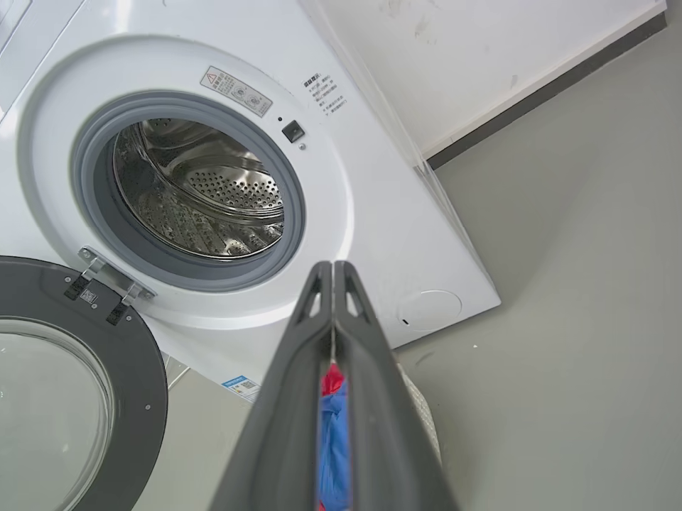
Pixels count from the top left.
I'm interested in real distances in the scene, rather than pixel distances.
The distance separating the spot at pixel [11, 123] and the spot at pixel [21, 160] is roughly 0.058 metres.
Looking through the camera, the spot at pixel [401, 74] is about 0.933 metres away.
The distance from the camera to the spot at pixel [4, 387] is 0.450 metres.
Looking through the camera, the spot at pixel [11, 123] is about 0.417 metres away.
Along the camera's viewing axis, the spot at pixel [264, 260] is 0.599 metres out.
